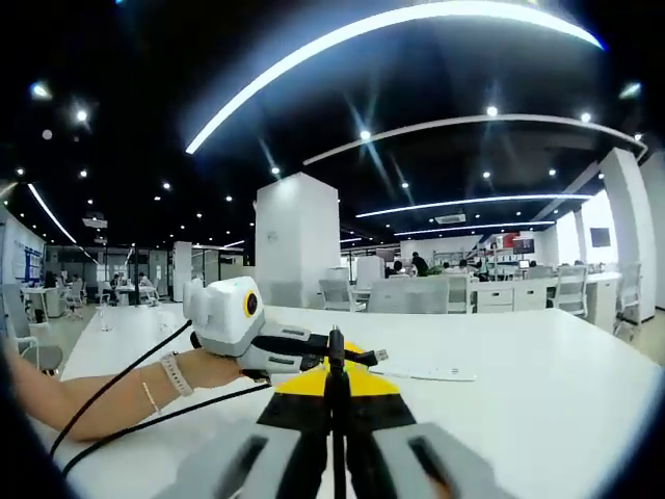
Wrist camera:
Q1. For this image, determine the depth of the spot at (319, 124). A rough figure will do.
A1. about 245cm

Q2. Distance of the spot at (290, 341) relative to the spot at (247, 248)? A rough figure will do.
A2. about 372cm

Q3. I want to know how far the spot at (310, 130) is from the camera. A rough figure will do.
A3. about 257cm

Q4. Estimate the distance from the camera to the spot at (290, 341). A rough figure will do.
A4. about 23cm

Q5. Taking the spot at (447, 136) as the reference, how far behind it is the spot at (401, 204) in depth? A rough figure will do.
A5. about 256cm

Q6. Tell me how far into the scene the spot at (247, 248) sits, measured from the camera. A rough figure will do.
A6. about 362cm

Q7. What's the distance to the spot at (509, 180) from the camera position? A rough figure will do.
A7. about 322cm

